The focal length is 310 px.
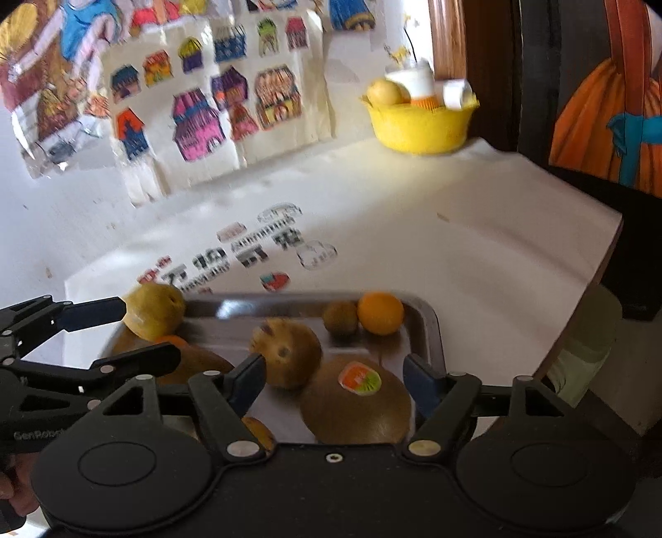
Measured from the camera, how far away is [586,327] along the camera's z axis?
46.5 cm

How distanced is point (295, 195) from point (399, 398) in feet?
1.164

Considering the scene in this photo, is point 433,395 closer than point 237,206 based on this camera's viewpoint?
Yes

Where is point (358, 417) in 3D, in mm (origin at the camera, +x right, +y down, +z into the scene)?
(12, 67, 148)

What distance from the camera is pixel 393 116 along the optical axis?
0.422m

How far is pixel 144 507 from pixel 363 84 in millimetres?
643

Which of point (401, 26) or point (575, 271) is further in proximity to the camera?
point (401, 26)

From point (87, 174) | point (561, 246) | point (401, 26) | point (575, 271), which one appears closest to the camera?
point (575, 271)

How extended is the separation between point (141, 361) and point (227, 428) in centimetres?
10.8

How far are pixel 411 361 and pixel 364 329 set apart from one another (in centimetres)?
13.0

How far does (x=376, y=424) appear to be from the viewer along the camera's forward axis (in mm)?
147

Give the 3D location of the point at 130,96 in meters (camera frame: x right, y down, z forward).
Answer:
(-0.286, -0.266, 0.302)

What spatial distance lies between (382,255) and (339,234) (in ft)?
0.207

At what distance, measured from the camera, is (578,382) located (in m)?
0.480

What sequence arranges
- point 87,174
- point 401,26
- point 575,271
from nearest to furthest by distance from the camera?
1. point 575,271
2. point 87,174
3. point 401,26

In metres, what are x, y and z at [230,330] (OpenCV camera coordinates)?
(-0.093, 0.040, 0.265)

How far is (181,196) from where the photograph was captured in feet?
1.438

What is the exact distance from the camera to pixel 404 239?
1.072ft

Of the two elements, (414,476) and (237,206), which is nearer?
(414,476)

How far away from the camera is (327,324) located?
0.240 m

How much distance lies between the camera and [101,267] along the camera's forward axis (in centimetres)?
37.5

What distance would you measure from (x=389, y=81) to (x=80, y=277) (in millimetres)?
565

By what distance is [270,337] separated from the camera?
0.199m
